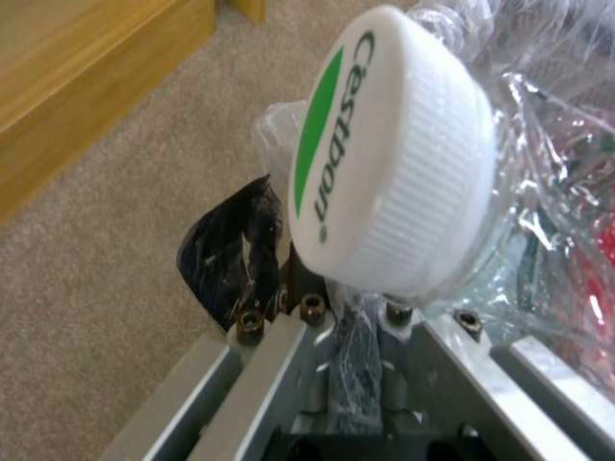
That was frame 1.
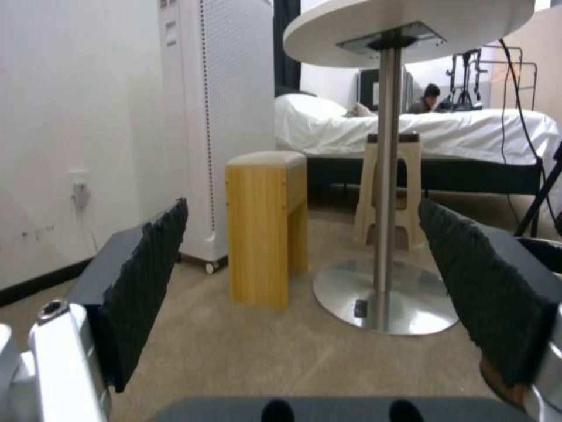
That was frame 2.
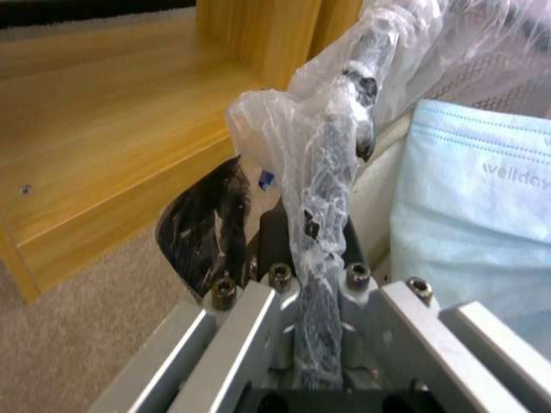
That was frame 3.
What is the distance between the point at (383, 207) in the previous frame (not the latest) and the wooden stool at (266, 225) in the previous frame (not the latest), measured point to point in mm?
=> Just about 450mm.
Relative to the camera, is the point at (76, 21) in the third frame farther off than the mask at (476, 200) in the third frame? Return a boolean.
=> true
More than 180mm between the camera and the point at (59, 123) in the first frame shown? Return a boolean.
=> true
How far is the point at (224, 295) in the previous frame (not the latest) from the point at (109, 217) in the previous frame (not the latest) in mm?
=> Approximately 779mm.
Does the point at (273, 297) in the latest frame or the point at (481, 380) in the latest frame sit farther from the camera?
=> Farther: the point at (273, 297) in the latest frame
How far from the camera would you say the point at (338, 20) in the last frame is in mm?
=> Depth: 667mm.
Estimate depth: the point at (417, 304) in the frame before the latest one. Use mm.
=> 1076mm from the camera.
